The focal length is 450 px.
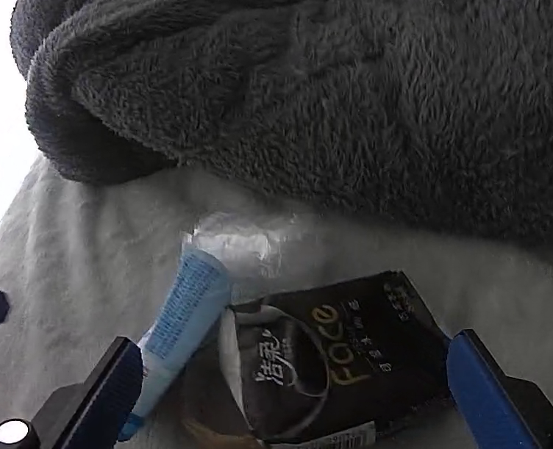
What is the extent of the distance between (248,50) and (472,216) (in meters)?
0.126

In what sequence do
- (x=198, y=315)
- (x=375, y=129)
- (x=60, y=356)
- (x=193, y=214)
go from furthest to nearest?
(x=193, y=214) → (x=60, y=356) → (x=375, y=129) → (x=198, y=315)

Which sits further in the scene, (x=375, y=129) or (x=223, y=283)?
(x=375, y=129)

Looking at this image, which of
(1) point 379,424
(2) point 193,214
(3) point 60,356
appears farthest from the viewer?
(2) point 193,214

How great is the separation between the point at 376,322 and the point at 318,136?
0.080 meters

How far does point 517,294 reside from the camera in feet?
0.495

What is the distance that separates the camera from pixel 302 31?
0.200 meters

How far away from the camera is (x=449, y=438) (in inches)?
4.87

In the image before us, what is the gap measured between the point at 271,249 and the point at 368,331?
0.158 ft

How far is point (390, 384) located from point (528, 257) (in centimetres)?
8.3

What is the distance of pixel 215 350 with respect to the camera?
0.490ft

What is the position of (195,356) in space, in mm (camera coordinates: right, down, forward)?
(-28, 45, 150)

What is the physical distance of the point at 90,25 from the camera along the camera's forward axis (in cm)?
21.4

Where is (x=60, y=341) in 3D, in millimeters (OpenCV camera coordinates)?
(-115, 62, 215)

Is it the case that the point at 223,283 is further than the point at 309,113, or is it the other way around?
the point at 309,113

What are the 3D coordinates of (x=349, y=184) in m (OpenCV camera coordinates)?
(0.030, -0.017, 0.184)

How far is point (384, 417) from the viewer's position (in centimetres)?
11.8

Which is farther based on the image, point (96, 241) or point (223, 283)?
point (96, 241)

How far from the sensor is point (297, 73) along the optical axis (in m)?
0.189

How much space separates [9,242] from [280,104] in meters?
0.261

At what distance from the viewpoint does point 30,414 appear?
0.185 metres

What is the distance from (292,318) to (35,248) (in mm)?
224

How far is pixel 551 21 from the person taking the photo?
0.422 feet
